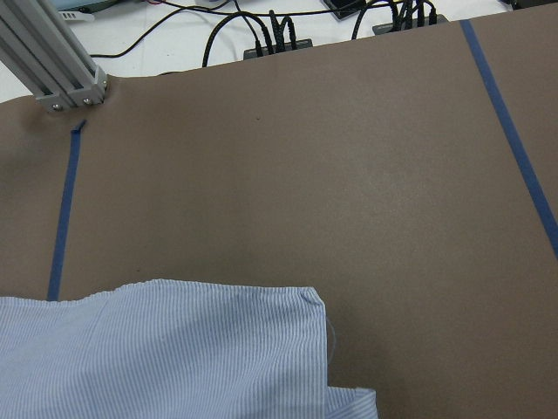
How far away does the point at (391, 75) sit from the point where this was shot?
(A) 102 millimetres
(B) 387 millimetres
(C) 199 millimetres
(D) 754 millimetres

B

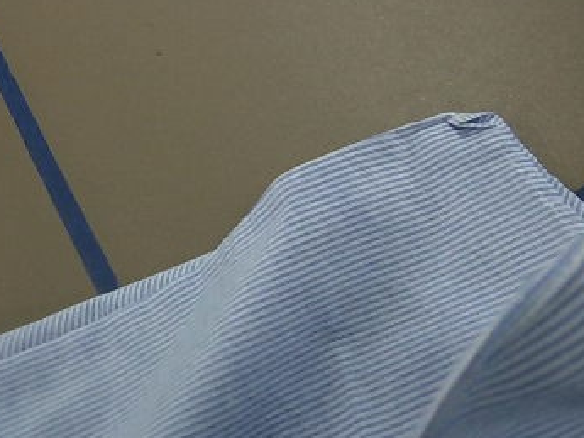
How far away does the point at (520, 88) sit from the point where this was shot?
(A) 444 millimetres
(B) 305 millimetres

B

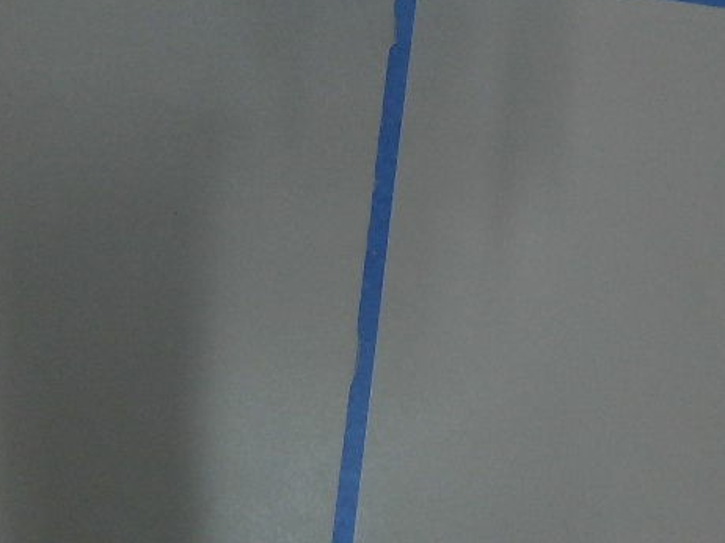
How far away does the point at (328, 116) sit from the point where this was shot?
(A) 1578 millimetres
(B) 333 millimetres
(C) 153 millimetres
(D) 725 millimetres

B

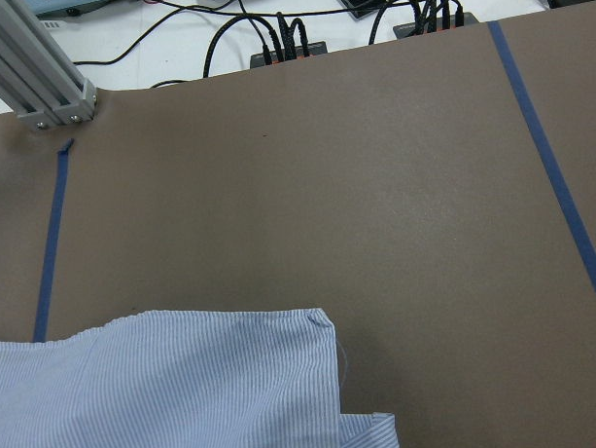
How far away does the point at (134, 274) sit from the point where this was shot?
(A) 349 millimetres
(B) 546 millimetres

A

